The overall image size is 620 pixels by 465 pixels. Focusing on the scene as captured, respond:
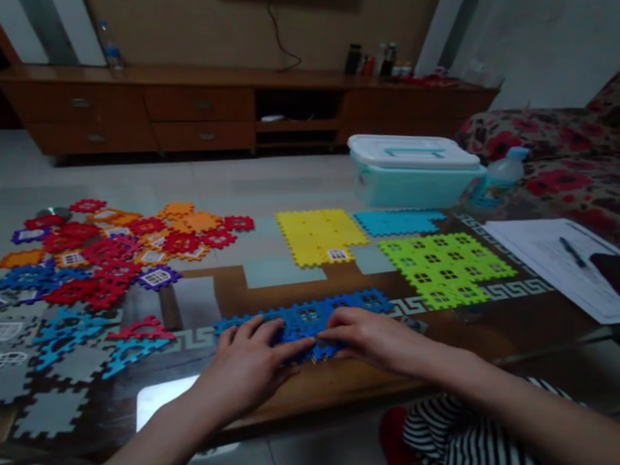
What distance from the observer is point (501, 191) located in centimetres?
66.4

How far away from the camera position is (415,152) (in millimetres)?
698

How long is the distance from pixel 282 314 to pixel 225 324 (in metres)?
0.074

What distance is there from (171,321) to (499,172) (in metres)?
0.828

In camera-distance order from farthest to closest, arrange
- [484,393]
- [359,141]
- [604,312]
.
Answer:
[359,141] → [604,312] → [484,393]

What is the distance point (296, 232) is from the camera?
582 millimetres

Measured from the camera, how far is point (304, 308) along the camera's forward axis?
416mm

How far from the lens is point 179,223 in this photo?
55.8 centimetres

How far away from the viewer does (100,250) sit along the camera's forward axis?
1.546 ft

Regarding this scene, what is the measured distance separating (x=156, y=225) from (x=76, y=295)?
214 mm

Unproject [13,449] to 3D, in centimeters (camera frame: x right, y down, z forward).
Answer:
(-32.3, 31.2, 30.2)

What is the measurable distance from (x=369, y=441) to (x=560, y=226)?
2.362 feet

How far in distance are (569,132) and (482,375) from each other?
138.5 cm

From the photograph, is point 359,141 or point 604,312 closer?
point 604,312

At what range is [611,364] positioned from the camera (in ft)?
2.824

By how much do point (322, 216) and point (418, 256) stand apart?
207 millimetres

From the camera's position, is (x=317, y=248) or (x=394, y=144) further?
(x=394, y=144)

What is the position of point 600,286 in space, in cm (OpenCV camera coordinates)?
(48.6, 12.3, 52.6)

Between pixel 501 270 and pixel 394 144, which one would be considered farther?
pixel 394 144

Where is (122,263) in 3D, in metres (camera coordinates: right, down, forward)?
(-0.276, 0.061, 0.453)

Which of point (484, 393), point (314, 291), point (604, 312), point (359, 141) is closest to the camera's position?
point (484, 393)

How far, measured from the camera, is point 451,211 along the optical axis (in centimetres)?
72.5

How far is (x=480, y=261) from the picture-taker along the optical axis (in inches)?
21.58
